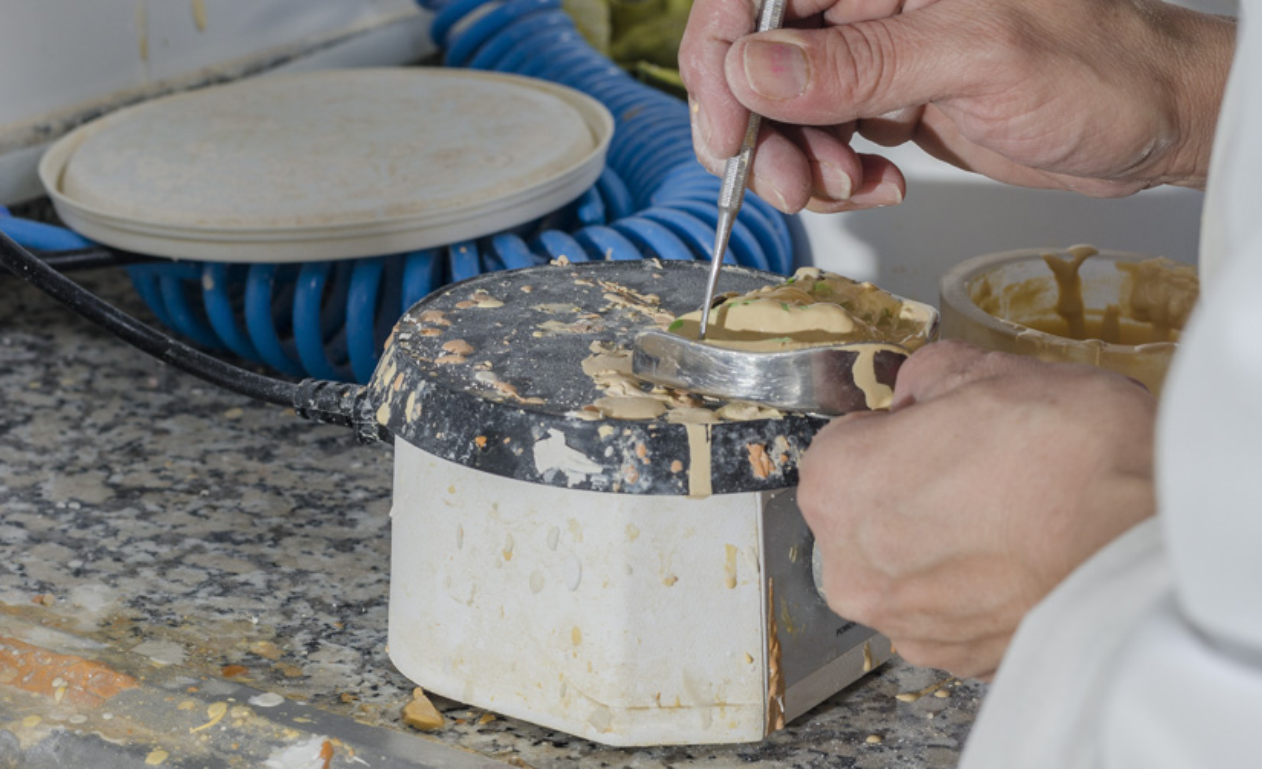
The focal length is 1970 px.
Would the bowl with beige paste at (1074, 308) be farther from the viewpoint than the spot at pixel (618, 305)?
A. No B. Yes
B

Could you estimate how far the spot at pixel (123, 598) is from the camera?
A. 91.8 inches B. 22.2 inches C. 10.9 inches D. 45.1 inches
B

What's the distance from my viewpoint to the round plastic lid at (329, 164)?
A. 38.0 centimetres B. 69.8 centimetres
B

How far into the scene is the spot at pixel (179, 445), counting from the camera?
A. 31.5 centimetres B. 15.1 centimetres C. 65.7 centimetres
C

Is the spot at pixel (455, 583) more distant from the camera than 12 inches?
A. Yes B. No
A

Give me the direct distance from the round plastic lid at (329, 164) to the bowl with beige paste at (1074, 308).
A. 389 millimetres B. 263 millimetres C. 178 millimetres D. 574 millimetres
B

